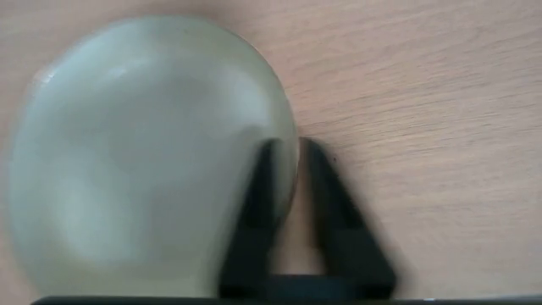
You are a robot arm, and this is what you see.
1. Distance between the spot at pixel <317, 132> and the spot at pixel <252, 94> please
Report lengths in mm. Tell me briefly.
I'd say 39 mm.
2. Let me know the depth of the spot at pixel <223, 208>. Report lengths in mm. Tell me briefly.
The depth is 150 mm.
3. How far is the spot at pixel <247, 141> from where the picture was taken? Report lengths in mm. Tell me briefly.
148 mm or so.
4. What's the 3D distance the spot at pixel <223, 208> to the spot at pixel <188, 253>? Report lengths in mm. Tell me briefly.
Somewhere around 31 mm.
5. Which is closest to the camera between the spot at pixel <317, 132> and the spot at pixel <39, 69>? Tell me briefly.
That's the spot at pixel <317, 132>.
6. Depth of the spot at pixel <188, 253> from the viewer? Report lengths in mm. Tell me briefly.
Its depth is about 149 mm.
7. How far into the scene is the spot at pixel <14, 213>, counting from the camera? Report lengths in mm. Tell me briefly.
It's roughly 137 mm from the lens.
8. Find the depth of the spot at pixel <252, 94>. Report lengths in mm. Tell me briefly.
I'd estimate 145 mm.
